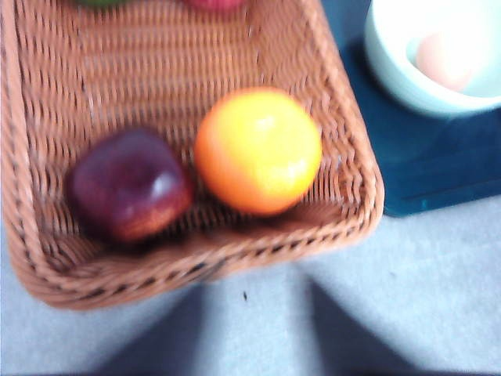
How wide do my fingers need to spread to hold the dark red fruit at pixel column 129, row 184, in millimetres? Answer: 54 mm
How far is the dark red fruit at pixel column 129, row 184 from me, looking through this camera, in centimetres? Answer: 17.3 cm
